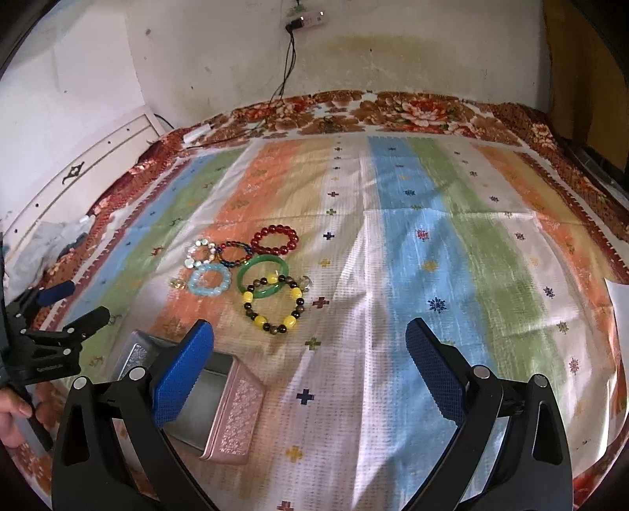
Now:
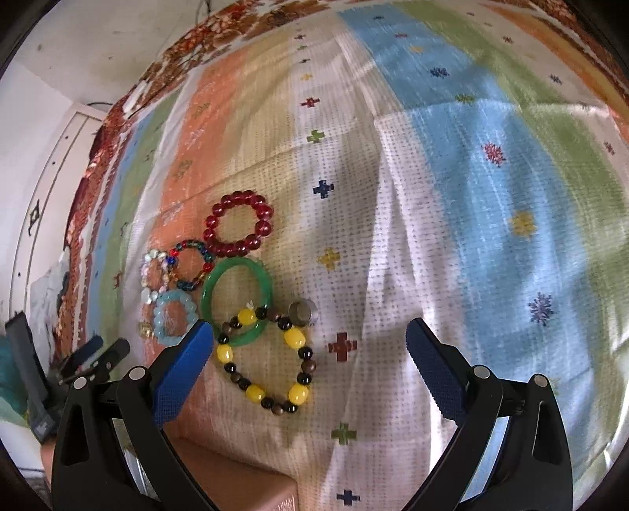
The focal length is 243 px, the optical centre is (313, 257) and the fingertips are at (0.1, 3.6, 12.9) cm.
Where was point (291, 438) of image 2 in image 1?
[276, 348]
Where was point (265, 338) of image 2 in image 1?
[276, 295]
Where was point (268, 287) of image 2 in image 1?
[286, 271]
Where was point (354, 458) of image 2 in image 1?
[316, 360]
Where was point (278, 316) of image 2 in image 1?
[291, 280]
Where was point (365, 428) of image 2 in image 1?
[326, 340]
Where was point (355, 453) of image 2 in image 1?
[317, 356]
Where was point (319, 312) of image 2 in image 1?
[312, 286]
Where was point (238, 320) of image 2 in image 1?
[266, 279]
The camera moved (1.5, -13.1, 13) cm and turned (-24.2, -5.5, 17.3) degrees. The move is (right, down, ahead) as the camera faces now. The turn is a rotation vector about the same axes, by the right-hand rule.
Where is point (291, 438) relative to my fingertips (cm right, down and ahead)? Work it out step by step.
Match in image 1: (276, 348)
Lens distortion: too large to triangulate
Depth by eye ≈ 13.3 cm
Right of the camera ≈ -1.5 cm
Down from the camera ≈ 12.6 cm
Offset = (right, down, depth) − fingertips = (-1.5, 12.6, 13.3) − (0.1, 3.6, 12.9) = (-1.6, 9.0, 0.4) cm
If I closed now, would that point be between the fingertips? no
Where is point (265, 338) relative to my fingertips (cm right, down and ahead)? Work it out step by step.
Match in image 1: (276, 295)
Lens distortion: small
Without the rotation = (276, 295) rotated by (24.2, 5.5, -17.3) degrees = (297, 198)
Disparity in y = 198 − 338 = -140 px
Pixels from centre = 198 − 257 = -59 px
Depth = (focal length × move down − pixels from centre × move ahead) ÷ disparity = (243 × (-13.1) − (-59) × 13) ÷ (-140) = (-3183.3 − (-767)) ÷ (-140) = -2416.3 ÷ (-140) = 17.3 cm
Right of the camera ≈ -3.6 cm
Down from the camera ≈ 6.0 cm
Offset = (right, down, depth) − fingertips = (-3.6, 6.0, 17.3) − (0.1, 3.6, 12.9) = (-3.7, 2.4, 4.4) cm
If I closed now, would that point be between the fingertips? no
